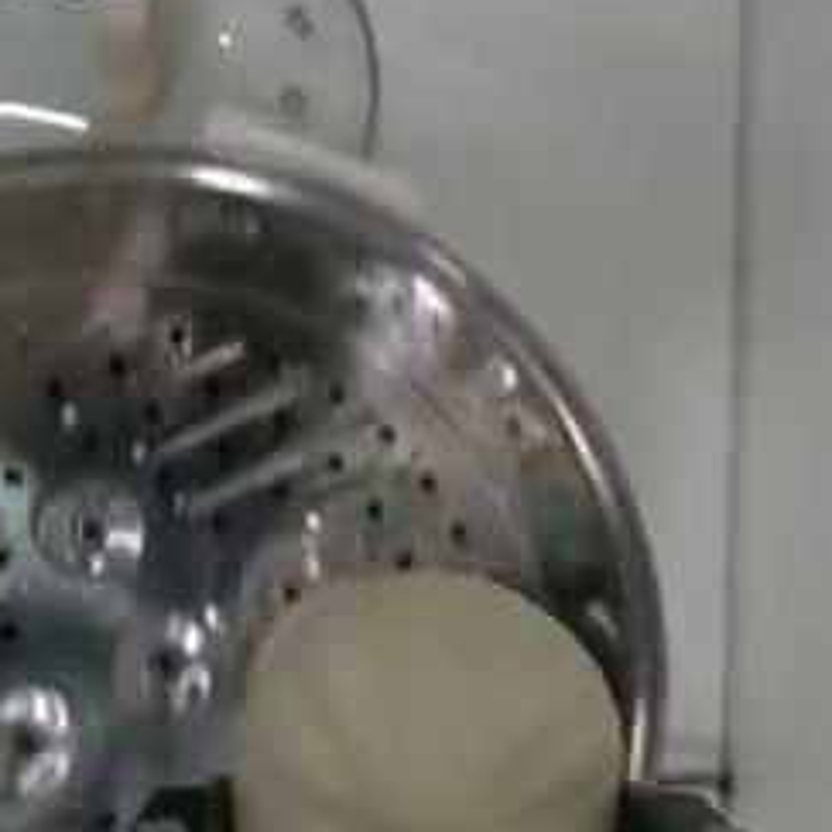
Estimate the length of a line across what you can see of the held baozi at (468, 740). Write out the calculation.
Real size: about 7.6 cm
Edges: (245, 738), (621, 743)
Size in the image = sqrt((621 - 245)^2 + (743 - 738)^2) = 376 px
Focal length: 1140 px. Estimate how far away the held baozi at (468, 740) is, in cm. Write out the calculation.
Depth = focal length * real size / size in the image = 1140 * 7.6 / 376 = 23.0 cm
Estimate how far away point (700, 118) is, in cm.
70.9
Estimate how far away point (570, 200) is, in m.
0.662
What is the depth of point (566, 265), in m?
0.647
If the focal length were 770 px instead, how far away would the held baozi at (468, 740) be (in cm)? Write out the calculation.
Depth = focal length * real size / size in the image = 770 * 7.6 / 376 = 15.6 cm
